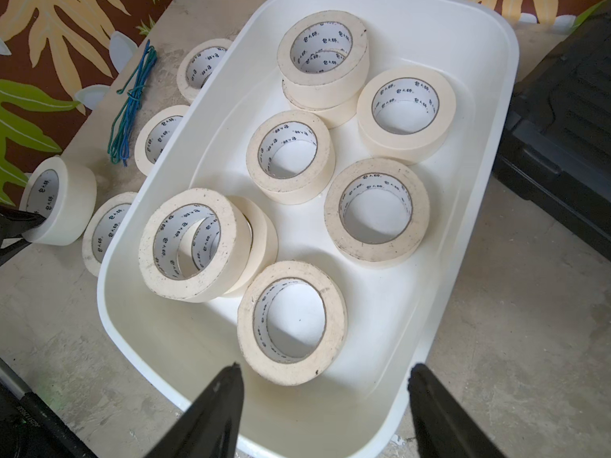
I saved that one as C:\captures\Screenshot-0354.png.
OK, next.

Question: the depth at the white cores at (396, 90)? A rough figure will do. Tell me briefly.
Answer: 352 mm from the camera.

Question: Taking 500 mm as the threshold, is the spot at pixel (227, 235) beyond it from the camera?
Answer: no

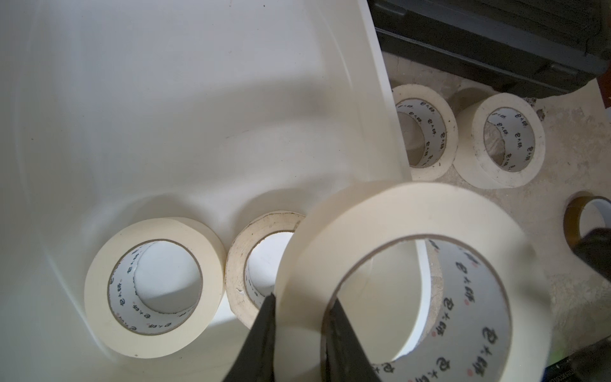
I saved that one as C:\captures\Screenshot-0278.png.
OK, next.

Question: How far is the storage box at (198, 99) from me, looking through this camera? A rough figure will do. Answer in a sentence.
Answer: The camera is 252 mm from the storage box at (198, 99).

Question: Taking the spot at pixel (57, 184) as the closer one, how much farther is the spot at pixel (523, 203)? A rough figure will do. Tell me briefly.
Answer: Something like 117 mm.

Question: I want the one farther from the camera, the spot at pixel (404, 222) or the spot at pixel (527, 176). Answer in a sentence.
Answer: The spot at pixel (527, 176) lies farther out.

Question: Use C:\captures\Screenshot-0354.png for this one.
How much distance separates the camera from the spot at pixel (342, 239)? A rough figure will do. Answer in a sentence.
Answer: The depth is 291 mm.

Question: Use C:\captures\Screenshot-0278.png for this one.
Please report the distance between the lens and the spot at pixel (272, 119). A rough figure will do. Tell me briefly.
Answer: 264 mm, roughly.

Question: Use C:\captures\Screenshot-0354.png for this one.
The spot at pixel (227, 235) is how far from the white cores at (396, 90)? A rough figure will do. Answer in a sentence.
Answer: My estimate is 281 mm.

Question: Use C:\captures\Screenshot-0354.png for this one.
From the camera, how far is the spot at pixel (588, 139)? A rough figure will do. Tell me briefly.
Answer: Roughly 224 mm.

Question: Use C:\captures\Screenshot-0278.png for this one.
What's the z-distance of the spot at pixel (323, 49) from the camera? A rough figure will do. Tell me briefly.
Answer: About 269 mm.

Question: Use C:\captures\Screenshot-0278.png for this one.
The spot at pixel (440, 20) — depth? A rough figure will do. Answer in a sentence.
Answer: The camera is 235 mm from the spot at pixel (440, 20).

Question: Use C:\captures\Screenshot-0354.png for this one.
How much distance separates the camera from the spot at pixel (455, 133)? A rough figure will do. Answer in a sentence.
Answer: I'd say 329 mm.

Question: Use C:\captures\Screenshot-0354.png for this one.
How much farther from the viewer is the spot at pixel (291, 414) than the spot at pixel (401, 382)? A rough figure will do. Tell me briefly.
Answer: About 55 mm.

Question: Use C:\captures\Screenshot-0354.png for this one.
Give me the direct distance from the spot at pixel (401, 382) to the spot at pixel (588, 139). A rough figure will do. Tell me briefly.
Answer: Somewhere around 260 mm.

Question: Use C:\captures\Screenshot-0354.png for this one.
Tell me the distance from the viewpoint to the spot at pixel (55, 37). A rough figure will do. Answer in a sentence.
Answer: I'd say 493 mm.

